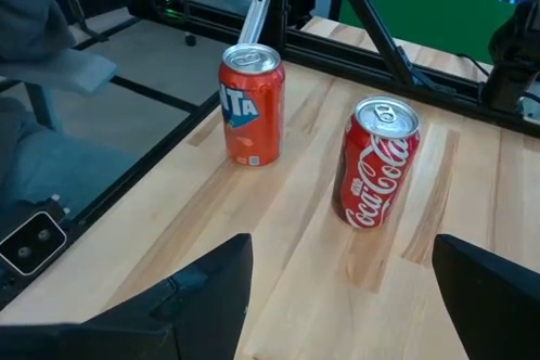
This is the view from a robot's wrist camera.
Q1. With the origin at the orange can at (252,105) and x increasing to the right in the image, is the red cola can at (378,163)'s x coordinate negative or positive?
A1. Positive.

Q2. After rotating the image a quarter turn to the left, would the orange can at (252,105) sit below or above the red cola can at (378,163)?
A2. Below.

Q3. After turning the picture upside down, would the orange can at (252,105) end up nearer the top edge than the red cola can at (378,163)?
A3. No.

